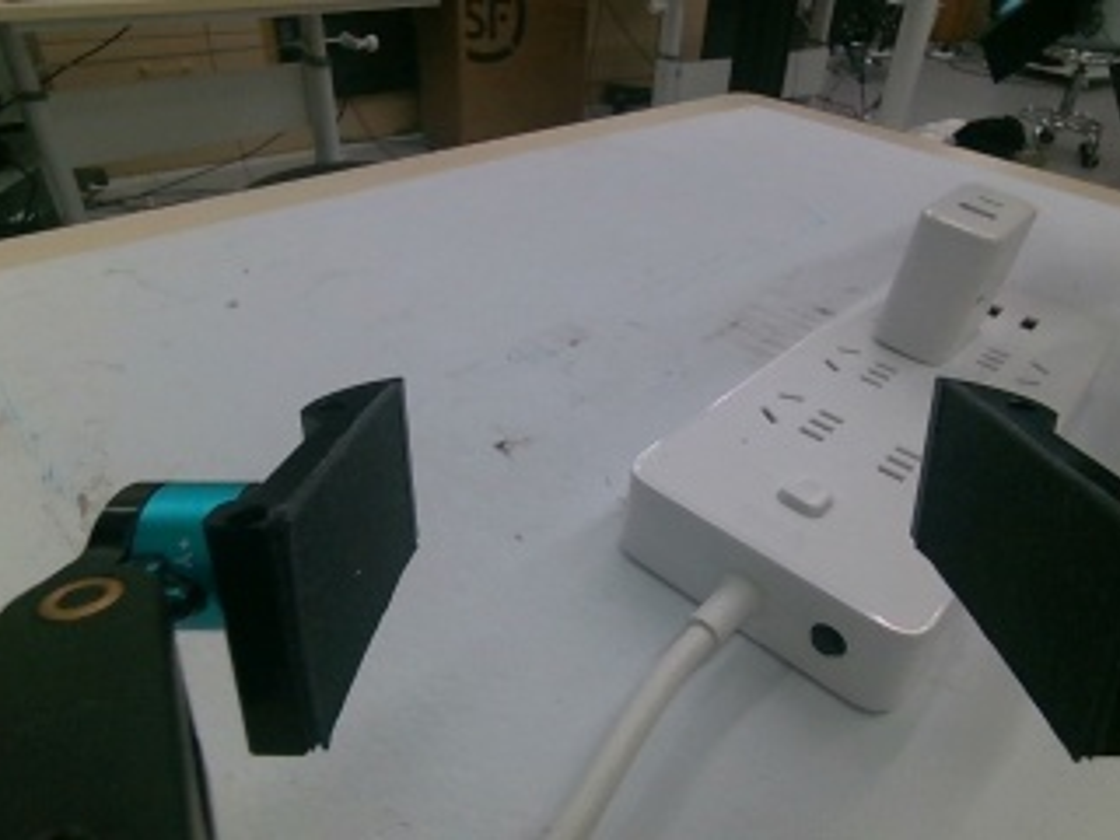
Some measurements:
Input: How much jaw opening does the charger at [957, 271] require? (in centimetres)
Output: 3.1 cm
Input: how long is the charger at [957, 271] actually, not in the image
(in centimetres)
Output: 6.3 cm
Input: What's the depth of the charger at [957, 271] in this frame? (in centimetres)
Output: 24.9 cm
